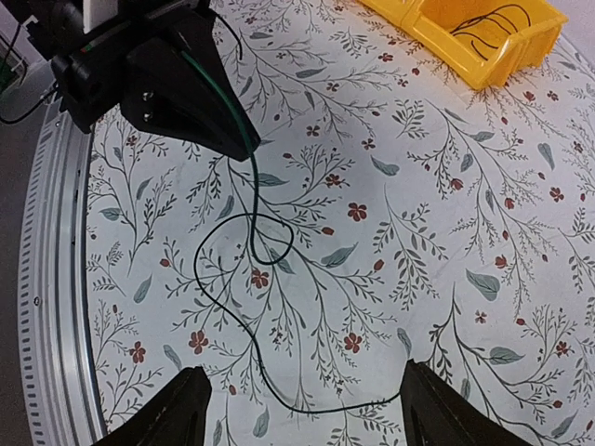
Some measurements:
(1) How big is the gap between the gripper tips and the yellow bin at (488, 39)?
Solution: Looks like 44 centimetres.
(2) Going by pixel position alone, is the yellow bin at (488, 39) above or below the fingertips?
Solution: The yellow bin at (488, 39) appears above the fingertips in the photo.
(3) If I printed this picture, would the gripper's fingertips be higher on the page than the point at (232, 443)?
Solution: Yes.
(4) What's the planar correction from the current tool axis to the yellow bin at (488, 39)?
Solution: Shift 25 centimetres to the right and 17 centimetres up.
